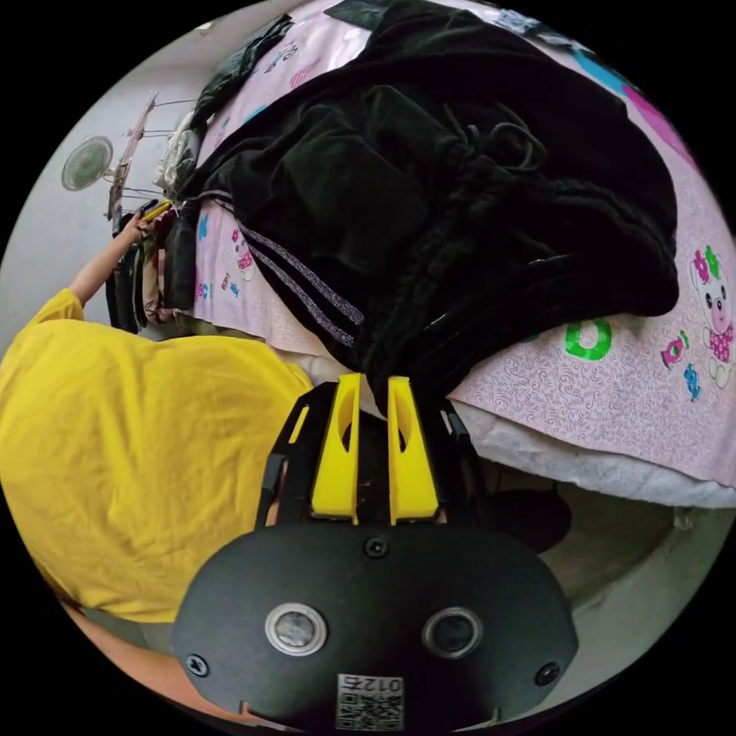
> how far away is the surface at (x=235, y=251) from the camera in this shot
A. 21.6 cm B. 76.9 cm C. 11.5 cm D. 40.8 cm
D. 40.8 cm
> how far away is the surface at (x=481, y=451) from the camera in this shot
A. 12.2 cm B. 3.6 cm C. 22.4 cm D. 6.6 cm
C. 22.4 cm
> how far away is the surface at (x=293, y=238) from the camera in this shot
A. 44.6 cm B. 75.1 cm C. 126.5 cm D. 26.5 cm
D. 26.5 cm
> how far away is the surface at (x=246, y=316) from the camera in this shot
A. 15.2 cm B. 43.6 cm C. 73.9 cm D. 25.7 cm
B. 43.6 cm
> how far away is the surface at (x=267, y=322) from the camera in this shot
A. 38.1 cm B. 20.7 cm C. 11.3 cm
A. 38.1 cm
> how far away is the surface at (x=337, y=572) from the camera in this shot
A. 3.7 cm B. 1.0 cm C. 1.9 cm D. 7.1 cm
A. 3.7 cm
